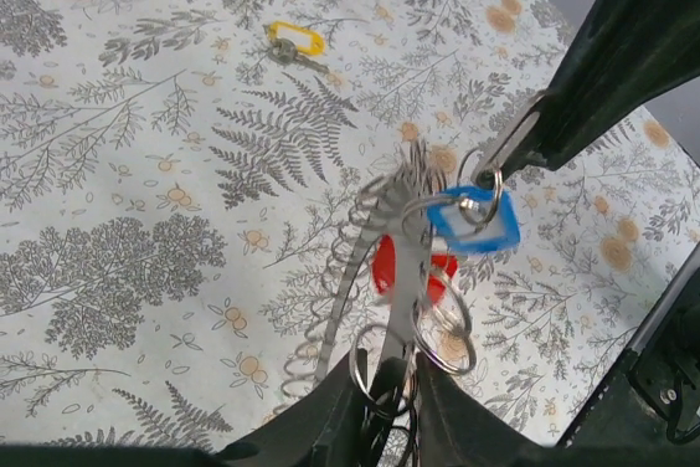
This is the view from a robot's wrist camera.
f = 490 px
Q1. What is the projected distance from the fingertips to the silver key at column 286, row 54 along the approach direction? [cm] Use a full sentence.
A1. The silver key at column 286, row 54 lies ahead of the gripper tips, along the gripper axis, by 35.0 cm.

Q2. How far does the camera sit from the yellow tag at column 307, row 41? [cm] Use a full sentence.
A2. In this image, the depth of the yellow tag at column 307, row 41 is roughly 43.2 cm.

Q3. Tell me if the tool tip is pointed at the yellow tag at column 307, row 41 with no more than 5 cm of miss. (yes/no)
A3. No

Q4. Where does the silver key at column 286, row 54 sit laterally compared with the fingertips? [cm] Use a full sentence.
A4. For the fingers to line up with the silver key at column 286, row 54, the hand should shift 9.5 cm to the left.

